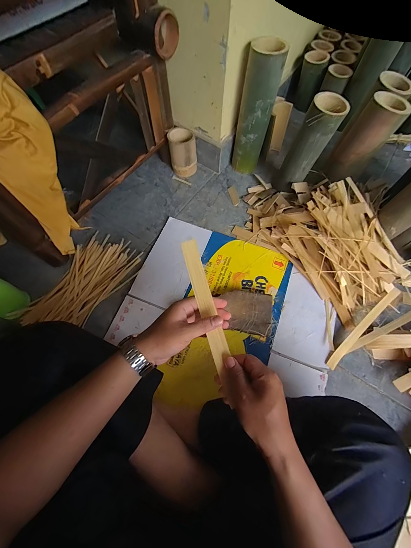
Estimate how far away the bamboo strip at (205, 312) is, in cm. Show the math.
Edges: (185, 240), (223, 369)
Physical span ≈ 22.2 cm
Apparent span = sqrt((223 - 185)^2 + (369 - 240)^2) = 134 px
Focal length ≈ 230 px
Depth = focal length * physical span / apparent span = 230 * 22.2 / 134 = 38.1 cm
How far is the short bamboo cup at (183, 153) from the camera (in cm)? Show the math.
Edges: (178, 126), (186, 178)
Physical span ≈ 17.4 cm
Apparent span = sqrt((186 - 178)^2 + (178 - 126)^2) = 53 px
Depth = focal length * physical span / apparent span = 230 * 17.4 / 53 = 75.5 cm
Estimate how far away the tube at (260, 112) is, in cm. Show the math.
Edges: (270, 36), (248, 174)
Physical span ≈ 41.4 cm
Apparent span = sqrt((270 - 248)^2 + (174 - 36)^2) = 140 px
Depth = focal length * physical span / apparent span = 230 * 41.4 / 140 = 68.0 cm
